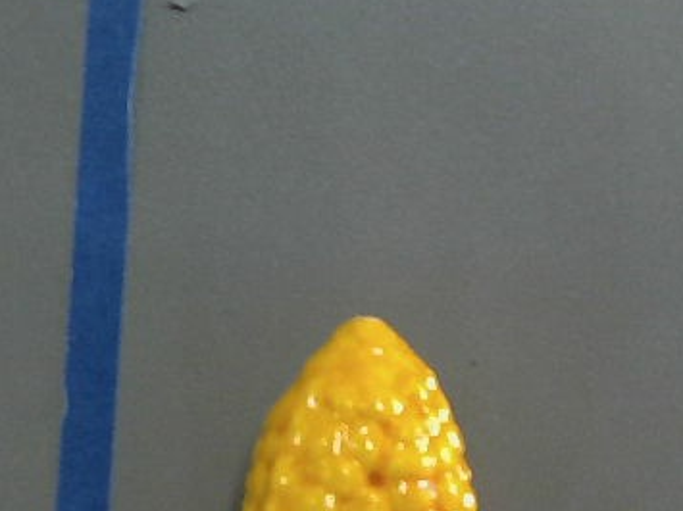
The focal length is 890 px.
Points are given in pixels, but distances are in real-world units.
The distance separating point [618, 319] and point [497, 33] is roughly 5.9 centimetres.
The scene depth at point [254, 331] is 16.8 centimetres.
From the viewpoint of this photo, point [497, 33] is 17.1 centimetres away.
